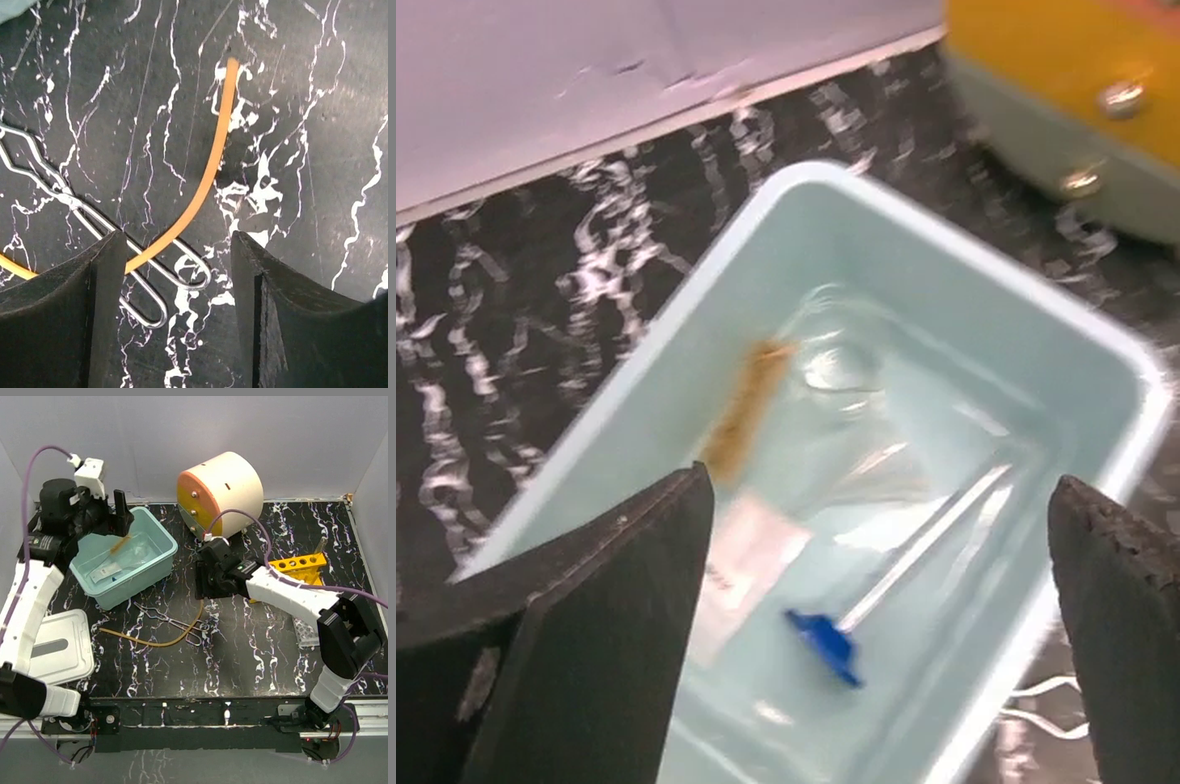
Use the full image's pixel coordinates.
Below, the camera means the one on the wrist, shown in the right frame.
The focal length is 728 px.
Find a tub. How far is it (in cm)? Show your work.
Location: (1129, 378)
Opposite edges: (604, 384), (1036, 651)
Size in the image = √((1036 - 604)² + (651 - 384)²) = 508 px
Physical size ≈ 21.3 cm
Depth = focal length · physical size / size in the image = 728 · 21.3 / 508 = 30.5 cm
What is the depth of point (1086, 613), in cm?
12.1
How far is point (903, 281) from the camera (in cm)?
38.5
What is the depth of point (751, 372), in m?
0.396
